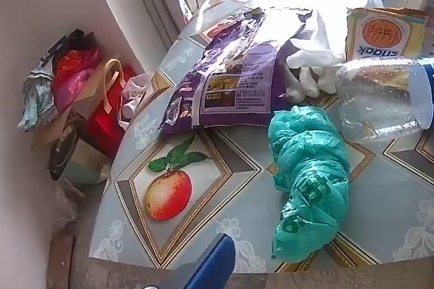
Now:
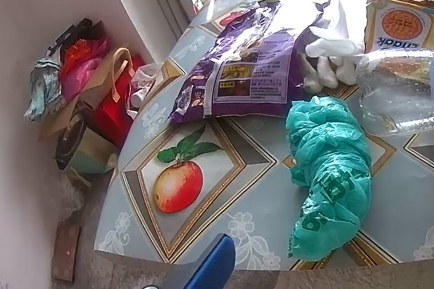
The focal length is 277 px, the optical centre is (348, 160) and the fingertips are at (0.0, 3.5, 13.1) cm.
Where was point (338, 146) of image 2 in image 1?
[316, 153]
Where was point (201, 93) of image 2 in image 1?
[189, 105]
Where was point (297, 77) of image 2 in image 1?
[279, 87]
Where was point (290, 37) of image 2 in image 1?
[273, 48]
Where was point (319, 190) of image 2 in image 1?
[297, 194]
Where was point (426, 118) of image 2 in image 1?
[404, 124]
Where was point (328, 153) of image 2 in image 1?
[306, 159]
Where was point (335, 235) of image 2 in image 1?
[313, 237]
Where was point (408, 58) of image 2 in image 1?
[383, 67]
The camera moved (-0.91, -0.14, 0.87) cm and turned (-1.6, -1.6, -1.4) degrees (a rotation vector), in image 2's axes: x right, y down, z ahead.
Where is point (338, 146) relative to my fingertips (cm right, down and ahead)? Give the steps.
Match in image 1: (316, 153)
Lens distortion: small
Without the rotation = (316, 153) rotated by (1.6, 1.6, 1.4) degrees = (324, 145)
Parallax in x = 324 - 338 = -14 px
Pixels from centre = 324 - 348 = -24 px
Depth = (focal length * move right - pixels from centre * move ahead) / parallax = (277 * (-0.91) - (-24) * 0.87) / (-14) = (-252.07 - (-20.88)) / (-14) = -231.19 / (-14) = 16.5 cm
Right of the camera = (x - centre x) * depth / focal length = (338 - 348) * 16.5 / 277 = -0.6 cm
Down from the camera = (y - centre y) * depth / focal length = (146 - 160) * 16.5 / 277 = -0.8 cm
From the fingertips = (right, down, depth) - fingertips = (-0.6, -0.8, 16.5) - (0.0, 3.5, 13.1) = (-0.6, -4.3, 3.4) cm
Would the fingertips close on that exact spot? no
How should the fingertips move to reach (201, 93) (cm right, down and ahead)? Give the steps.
Match in image 1: (189, 105)
Lens distortion: too large to triangulate
Estimated depth ≈ 25.8 cm
Right of the camera ≈ -15.6 cm
Down from the camera ≈ -7.0 cm
From the fingertips = (right, down, depth) - fingertips = (-15.6, -7.0, 25.8) - (0.0, 3.5, 13.1) = (-15.6, -10.5, 12.7) cm
Would the fingertips close on that exact spot? no
